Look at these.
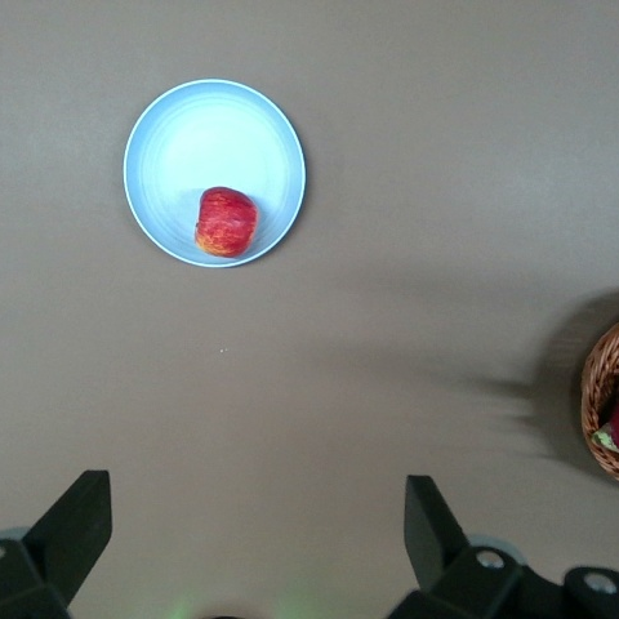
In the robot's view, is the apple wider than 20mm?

Yes

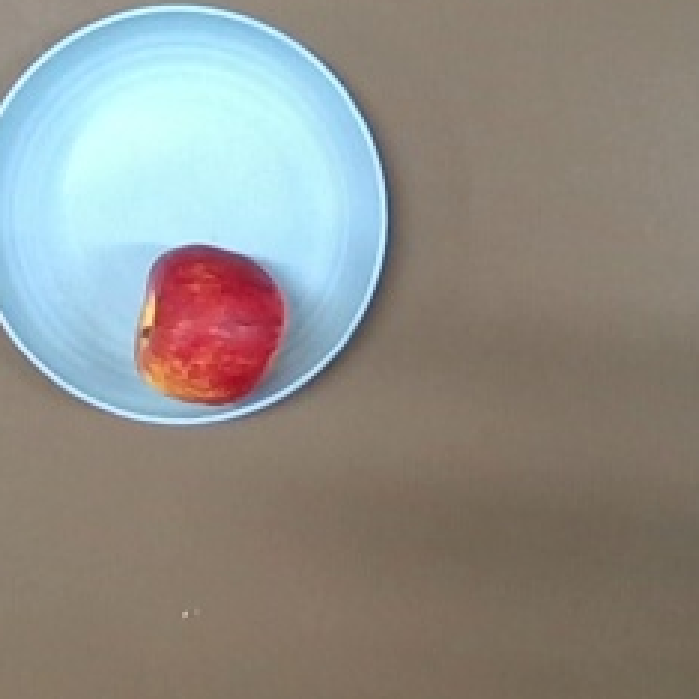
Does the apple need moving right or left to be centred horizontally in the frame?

Right

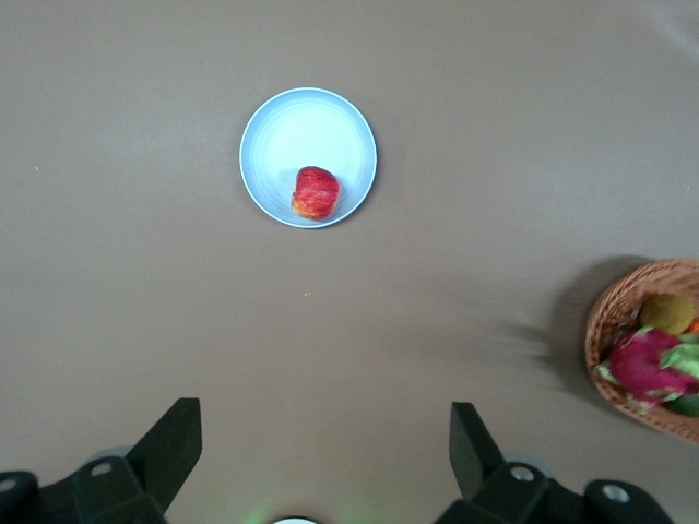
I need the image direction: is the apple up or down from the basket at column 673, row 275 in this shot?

Up

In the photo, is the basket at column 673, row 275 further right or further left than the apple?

Right

